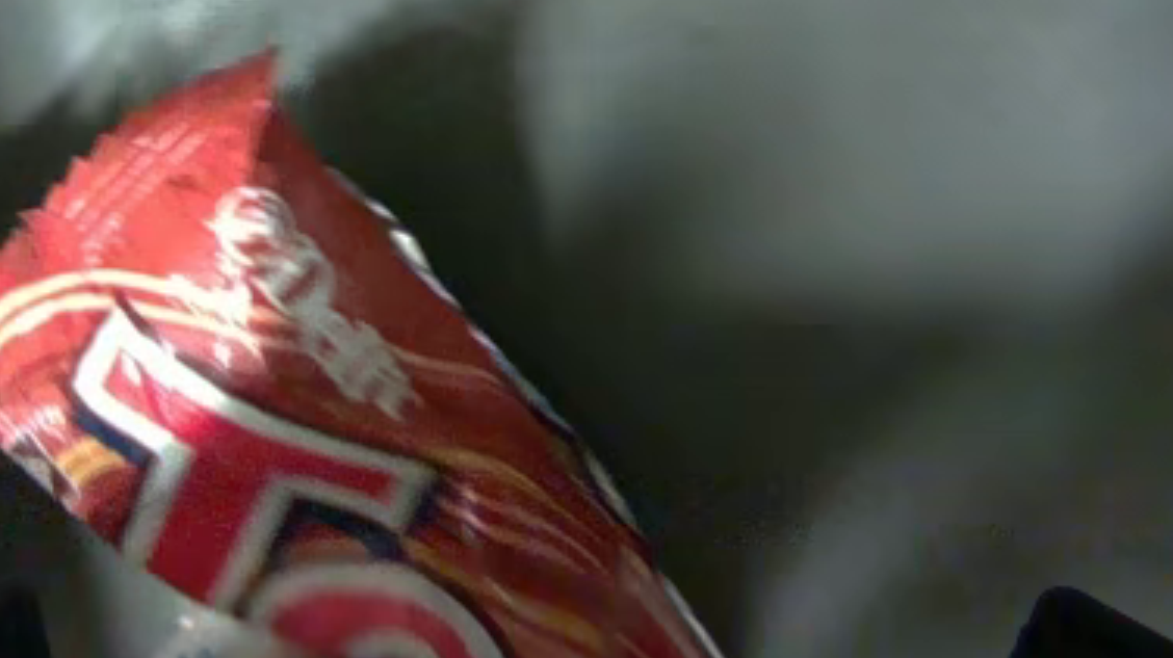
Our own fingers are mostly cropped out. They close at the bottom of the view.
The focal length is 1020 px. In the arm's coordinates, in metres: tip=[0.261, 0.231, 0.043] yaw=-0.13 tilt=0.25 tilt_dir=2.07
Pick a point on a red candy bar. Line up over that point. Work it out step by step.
Red candy bar: pixel (207, 347)
Where the gripper would land: (511, 647)
Gap right in the picture: about -0.027 m
Gap up in the picture: about 0.030 m
Picture right, in the arm's axes = (cos(yaw), sin(yaw)) = (cos(-0.13), sin(-0.13)) = (0.992, -0.130)
Picture up, in the arm's axes = (-sin(yaw), cos(yaw)) = (0.130, 0.992)
Move = gap right * picture right + gap up * picture up = -0.027 * (0.992, -0.130) + 0.030 * (0.130, 0.992) = (-0.023, 0.033) m
Goal = tip + move = (0.261, 0.231) + (-0.023, 0.033) = (0.238, 0.264) m
Length of the move = sqrt((-0.023)^2 + 0.033^2) = 0.040 m
Lined up already (within 0.02 m)? 0.040 >= 0.02, so no
